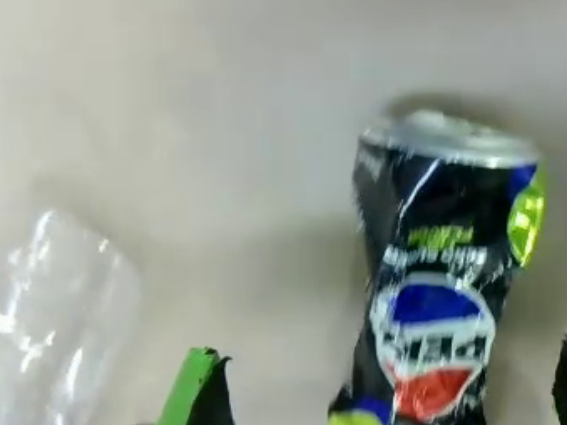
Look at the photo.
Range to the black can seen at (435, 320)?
17.2 cm
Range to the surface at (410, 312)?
17.1 cm
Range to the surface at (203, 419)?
11.9 cm
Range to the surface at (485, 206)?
15.8 cm
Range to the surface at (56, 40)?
24.3 cm
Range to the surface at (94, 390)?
28.0 cm
